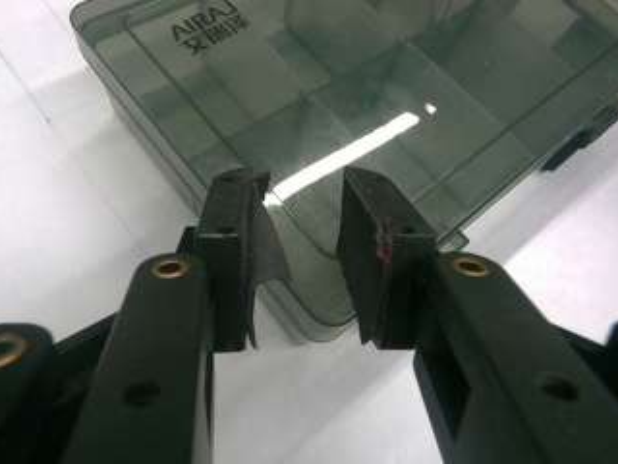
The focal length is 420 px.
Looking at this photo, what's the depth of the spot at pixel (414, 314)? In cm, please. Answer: About 8.4 cm from the camera.
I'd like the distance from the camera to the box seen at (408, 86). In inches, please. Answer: It's about 6.1 in away.
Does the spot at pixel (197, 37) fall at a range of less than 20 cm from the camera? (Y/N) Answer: Y
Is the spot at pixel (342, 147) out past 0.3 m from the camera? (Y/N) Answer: N
